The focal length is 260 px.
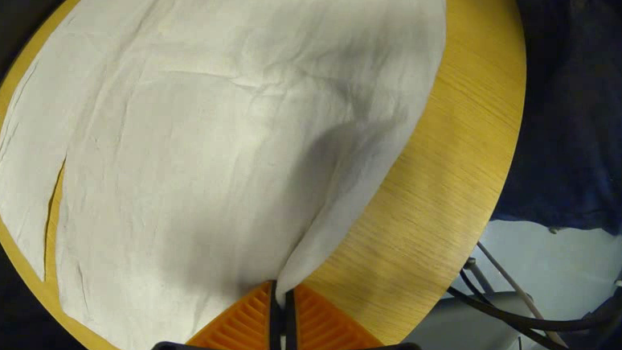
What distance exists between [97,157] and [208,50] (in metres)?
0.117

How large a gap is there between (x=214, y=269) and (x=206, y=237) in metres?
0.022

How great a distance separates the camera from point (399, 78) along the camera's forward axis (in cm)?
13.1

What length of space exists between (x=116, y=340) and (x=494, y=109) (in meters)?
0.352

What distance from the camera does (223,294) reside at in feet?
0.431

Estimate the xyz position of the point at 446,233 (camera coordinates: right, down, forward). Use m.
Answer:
(0.077, 0.036, 0.127)

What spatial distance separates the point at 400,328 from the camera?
0.125m

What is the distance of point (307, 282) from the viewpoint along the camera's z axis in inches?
5.11

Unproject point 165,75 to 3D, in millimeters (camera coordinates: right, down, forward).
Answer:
(-97, -78, 141)

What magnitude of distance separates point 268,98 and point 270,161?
40mm

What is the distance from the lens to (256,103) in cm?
13.5

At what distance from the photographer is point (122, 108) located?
141 mm

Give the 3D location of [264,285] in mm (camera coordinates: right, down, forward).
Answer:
(-24, 67, 125)

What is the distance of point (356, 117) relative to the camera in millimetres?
132

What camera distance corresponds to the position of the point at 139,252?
0.133 metres

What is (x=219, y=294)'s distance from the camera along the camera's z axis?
0.431 feet

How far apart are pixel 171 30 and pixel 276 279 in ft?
0.693

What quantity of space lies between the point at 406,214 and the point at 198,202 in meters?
0.114
